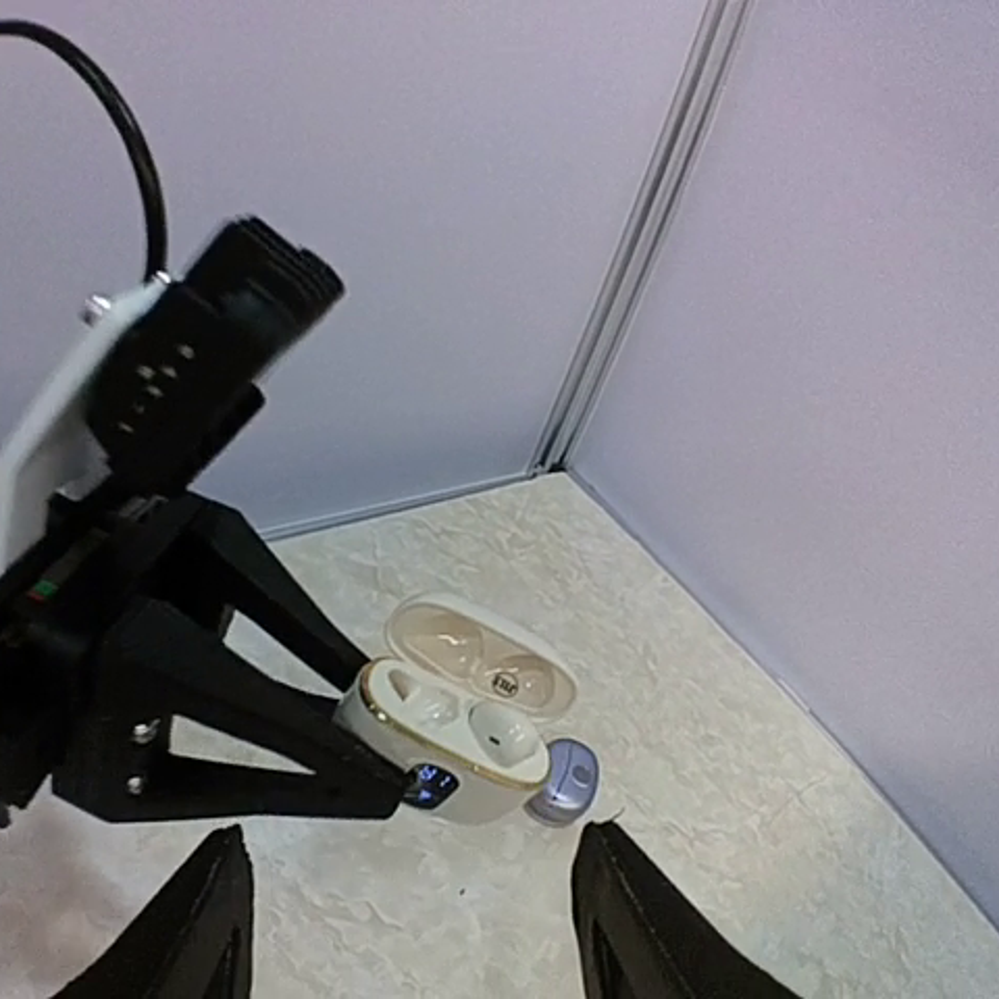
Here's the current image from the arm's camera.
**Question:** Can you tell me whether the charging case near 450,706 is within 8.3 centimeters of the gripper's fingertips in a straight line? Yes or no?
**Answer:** yes

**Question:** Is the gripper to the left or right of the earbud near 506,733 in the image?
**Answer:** left

